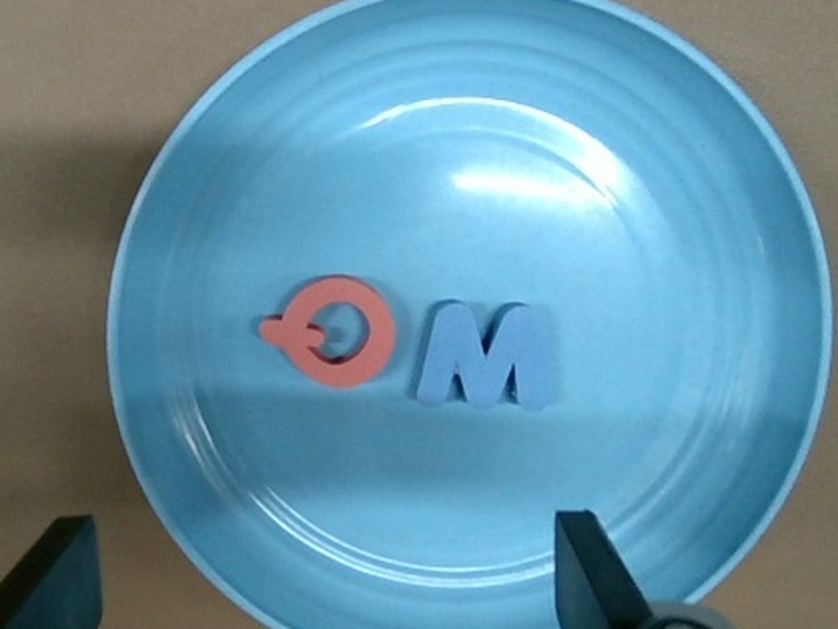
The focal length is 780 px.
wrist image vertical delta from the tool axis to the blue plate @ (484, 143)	0.081 m up.
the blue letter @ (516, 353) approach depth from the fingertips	0.065 m.
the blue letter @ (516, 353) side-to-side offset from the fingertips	0.051 m right.
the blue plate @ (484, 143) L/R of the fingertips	Right.
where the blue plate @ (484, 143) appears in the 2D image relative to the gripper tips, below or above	Above.
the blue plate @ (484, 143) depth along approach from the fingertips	0.073 m.
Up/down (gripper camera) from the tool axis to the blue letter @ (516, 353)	Up.
